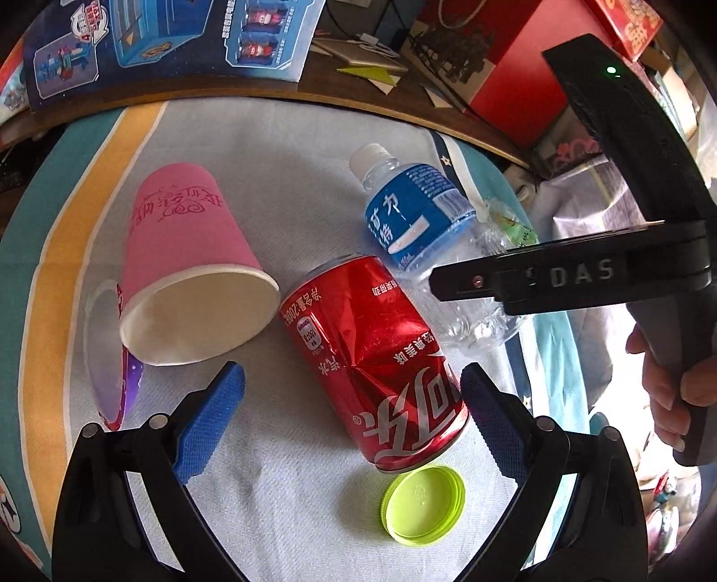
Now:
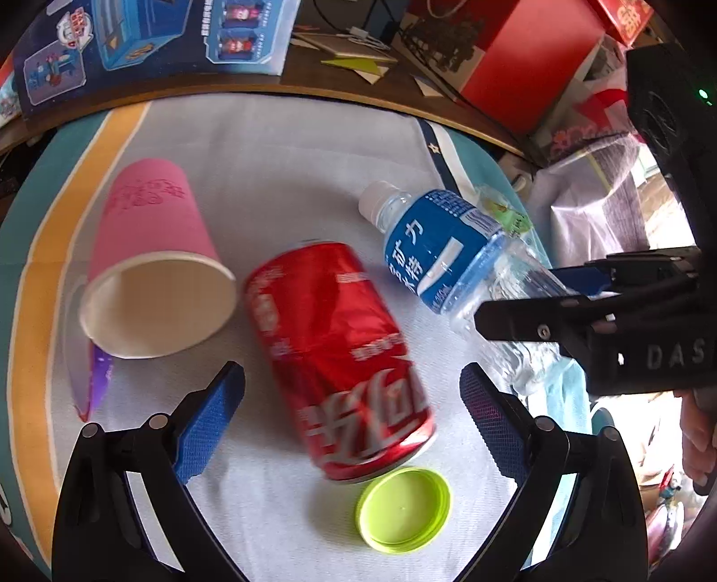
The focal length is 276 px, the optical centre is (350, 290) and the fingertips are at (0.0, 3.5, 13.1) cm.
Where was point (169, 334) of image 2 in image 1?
[207, 342]
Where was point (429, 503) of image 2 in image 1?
[445, 498]
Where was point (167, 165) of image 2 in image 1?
[200, 172]
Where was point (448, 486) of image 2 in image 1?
[462, 482]
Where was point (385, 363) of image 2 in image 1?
[422, 362]
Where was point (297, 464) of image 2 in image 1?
[331, 463]
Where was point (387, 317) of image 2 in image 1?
[419, 319]
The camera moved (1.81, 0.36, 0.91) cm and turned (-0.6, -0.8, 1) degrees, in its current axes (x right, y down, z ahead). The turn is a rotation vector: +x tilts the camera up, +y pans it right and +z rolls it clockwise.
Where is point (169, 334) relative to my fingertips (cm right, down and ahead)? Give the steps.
Match in image 1: (207, 342)
Lens distortion: too large to triangulate
Depth ≈ 11.7 cm
Right of the camera ≈ -9.2 cm
Down from the camera ≈ 2.2 cm
Offset = (right, down, depth) − fingertips = (-9.2, 2.2, 11.7) − (0.0, 3.5, 13.1) = (-9.2, -1.3, -1.4) cm
If I closed now, would that point be between the fingertips? no
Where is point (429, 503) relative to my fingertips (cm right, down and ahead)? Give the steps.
Match in image 1: (445, 498)
Lens distortion: too large to triangulate
Depth ≈ 12.1 cm
Right of the camera ≈ 4.6 cm
Down from the camera ≈ 12.5 cm
Offset = (right, down, depth) − fingertips = (4.6, 12.5, 12.1) − (0.0, 3.5, 13.1) = (4.6, 9.0, -1.0) cm
If I closed now, would that point be between the fingertips? no
